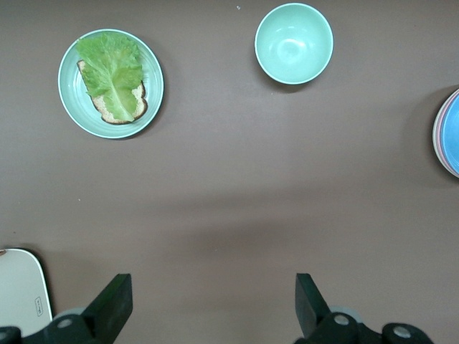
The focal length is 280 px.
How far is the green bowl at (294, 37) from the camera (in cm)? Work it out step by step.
True span ~ 13.5 cm
Edge pixels: (254, 43), (333, 43)
Apparent span = 333 - 254 = 79 px
Depth = focal length * true span / apparent span = 280 * 13.5 / 79 = 47.8 cm
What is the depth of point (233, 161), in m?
0.55
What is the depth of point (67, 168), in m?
0.56
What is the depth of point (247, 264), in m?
0.58
